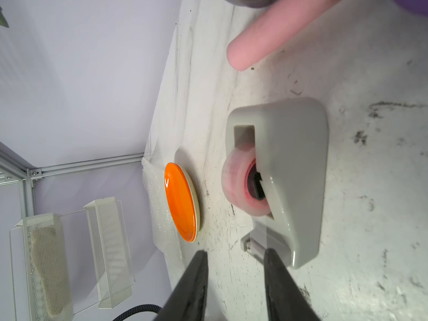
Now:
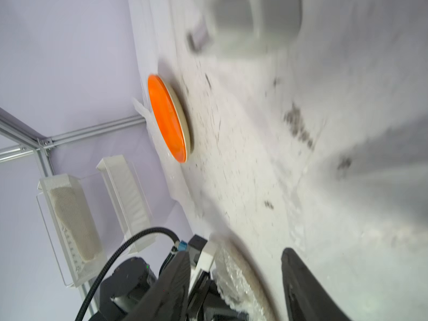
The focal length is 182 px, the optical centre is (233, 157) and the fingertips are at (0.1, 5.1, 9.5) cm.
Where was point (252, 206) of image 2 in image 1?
[255, 318]
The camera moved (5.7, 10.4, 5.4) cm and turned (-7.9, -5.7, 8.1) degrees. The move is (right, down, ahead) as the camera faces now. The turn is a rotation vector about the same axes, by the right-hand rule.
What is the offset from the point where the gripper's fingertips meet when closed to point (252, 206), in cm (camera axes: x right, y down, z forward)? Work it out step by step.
In image 1: (255, 318)
Lens distortion: small, but non-square pixels can throw off triangulation
Depth: about 20.2 cm
Right of the camera: about 2.2 cm
Down from the camera: about 5.0 cm
Offset = (right, down, depth) - fingertips = (2.2, 5.0, 20.2) - (0.1, 5.1, 9.5) = (2.1, -0.1, 10.7) cm
Would closing now pinch that exact spot? no
